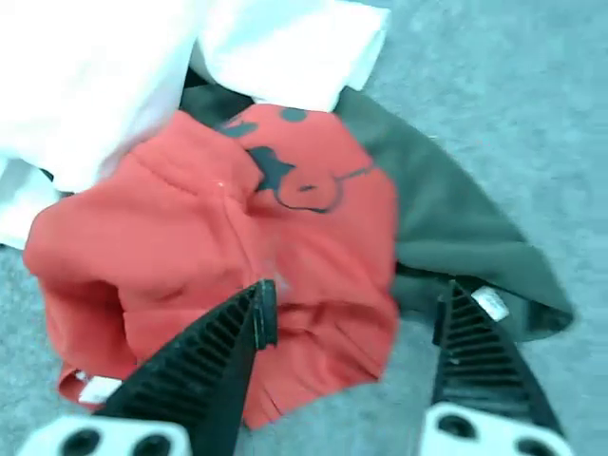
distance from camera to the dark shirt at <456, 229>? About 9.5 inches.
point <592, 257> further from lens than the red shirt at <238, 229> yes
How do point <250, 65> and point <122, 85> compare, which is closer to the camera? Point <122, 85> is nearer the lens.
What's the range from the camera to point <298, 364>? The camera is 8.8 inches from point <298, 364>.
What's the distance from my viewpoint to the white shirt at <142, 66>? 8.0 inches or so.
I'd like the distance from the camera to point <516, 275>. Estimated at 9.1 inches.
Along the viewing direction, how far away is point <33, 120>? Looks like 7.6 inches.
